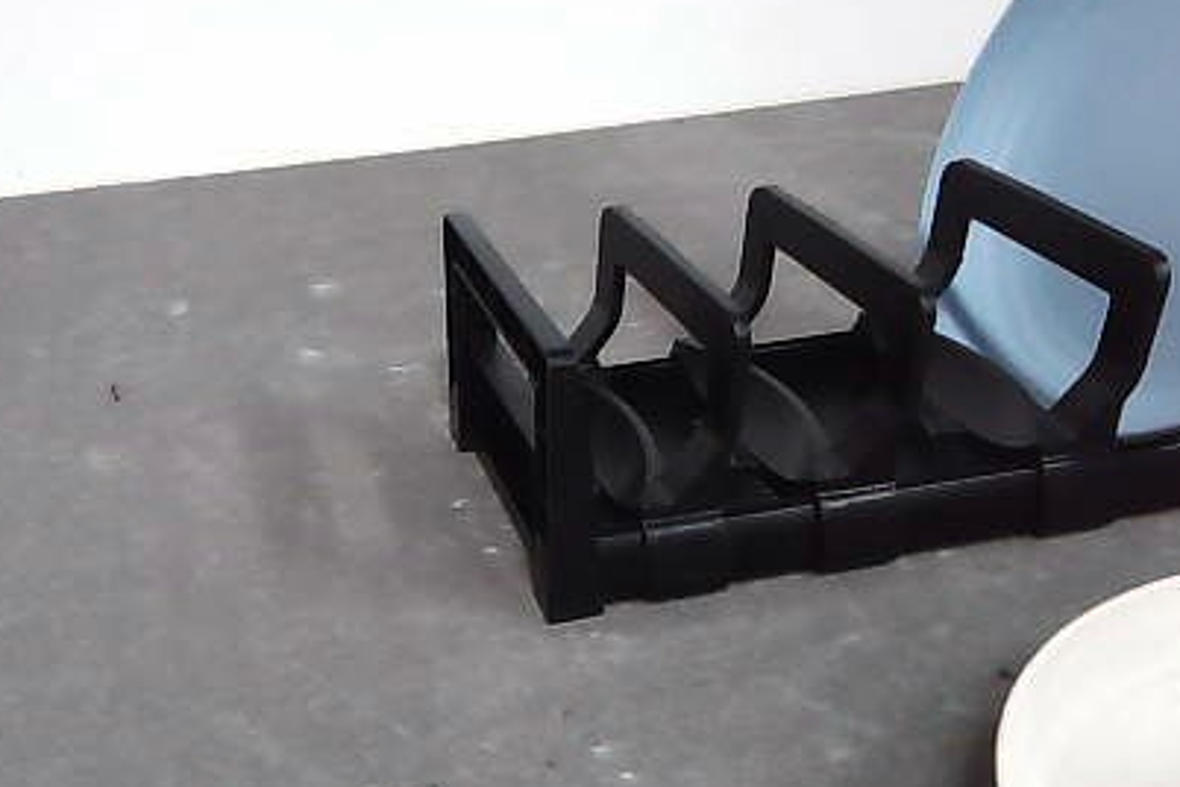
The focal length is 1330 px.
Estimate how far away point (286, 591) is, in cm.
38.3
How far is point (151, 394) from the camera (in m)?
0.503
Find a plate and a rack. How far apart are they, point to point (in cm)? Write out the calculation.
Plate: at (1157, 732), depth: about 29.9 cm
Rack: at (726, 459), depth: about 38.6 cm
Gap across the image: about 10.1 cm
Depth gap = 38.6 - 29.9 = 8.7 cm
Straight-line distance = sqrt(gap across the image^2 + depth gap^2) = sqrt(10.1^2 + 8.7^2) = 13.3 cm
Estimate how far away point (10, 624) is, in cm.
37.6
